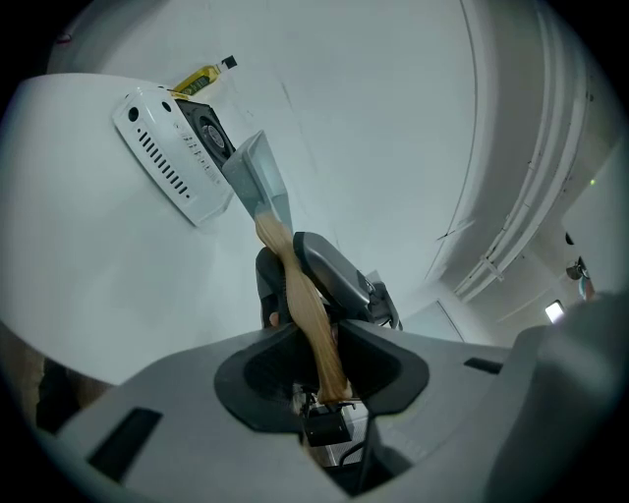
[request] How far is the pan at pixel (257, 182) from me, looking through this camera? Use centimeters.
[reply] The camera is 11.2 centimeters from the pan at pixel (257, 182).
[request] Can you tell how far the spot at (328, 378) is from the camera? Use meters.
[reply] I'd say 0.086 meters.
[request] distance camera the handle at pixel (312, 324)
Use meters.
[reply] Somewhere near 0.096 meters.
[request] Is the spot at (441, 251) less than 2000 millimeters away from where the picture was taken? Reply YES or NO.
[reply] YES
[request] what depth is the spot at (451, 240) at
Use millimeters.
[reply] The spot at (451, 240) sits about 885 millimeters away.
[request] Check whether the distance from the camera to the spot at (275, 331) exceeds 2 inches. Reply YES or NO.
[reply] YES
